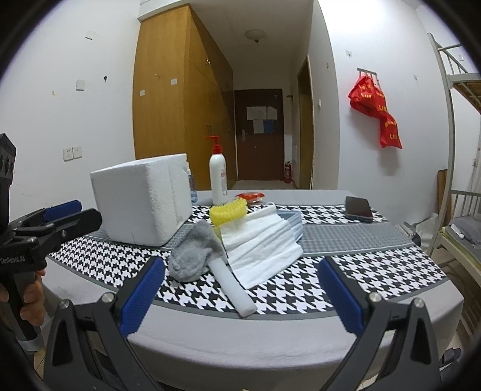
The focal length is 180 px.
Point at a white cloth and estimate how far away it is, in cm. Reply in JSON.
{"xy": [261, 246], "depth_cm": 27.8}
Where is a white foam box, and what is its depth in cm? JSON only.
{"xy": [142, 198], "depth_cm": 29.0}
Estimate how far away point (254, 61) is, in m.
2.907
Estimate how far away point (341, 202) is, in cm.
50.8
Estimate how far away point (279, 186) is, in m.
3.616
